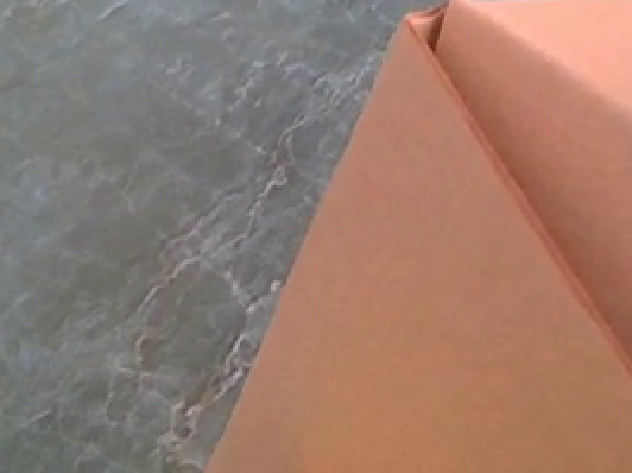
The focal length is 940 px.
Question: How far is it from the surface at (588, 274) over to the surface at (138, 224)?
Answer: Looks like 5.3 inches.

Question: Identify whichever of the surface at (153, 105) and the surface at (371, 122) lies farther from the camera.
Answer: The surface at (153, 105) is the more distant one.

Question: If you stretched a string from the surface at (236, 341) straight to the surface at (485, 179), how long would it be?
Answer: Around 4.6 inches.

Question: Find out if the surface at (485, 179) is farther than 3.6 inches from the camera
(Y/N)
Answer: N

